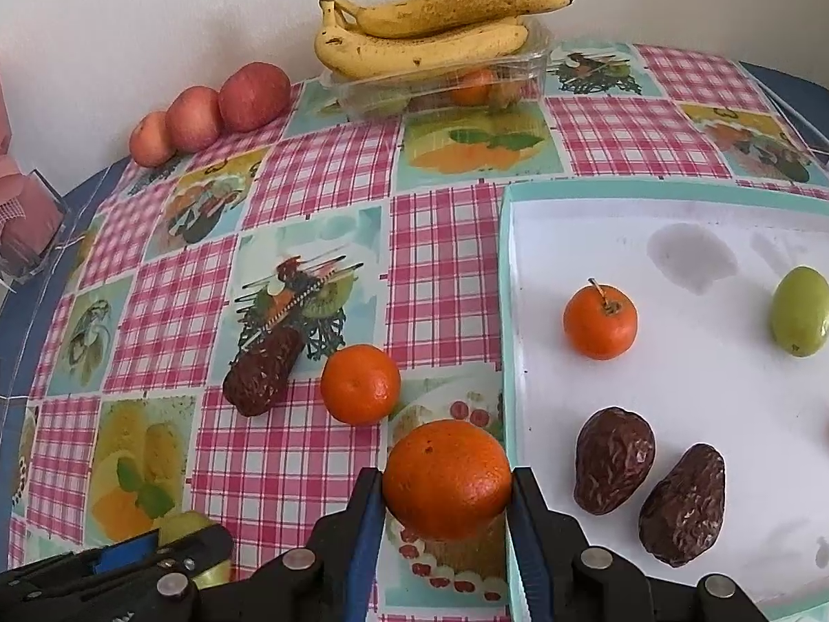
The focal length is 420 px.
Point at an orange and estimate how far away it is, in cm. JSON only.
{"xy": [445, 477], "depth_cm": 10.0}
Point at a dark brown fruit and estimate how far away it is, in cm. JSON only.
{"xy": [613, 465], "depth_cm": 15.4}
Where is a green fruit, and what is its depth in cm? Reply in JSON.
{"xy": [801, 319], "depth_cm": 15.2}
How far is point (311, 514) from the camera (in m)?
0.197
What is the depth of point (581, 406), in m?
0.191
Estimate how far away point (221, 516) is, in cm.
20.4
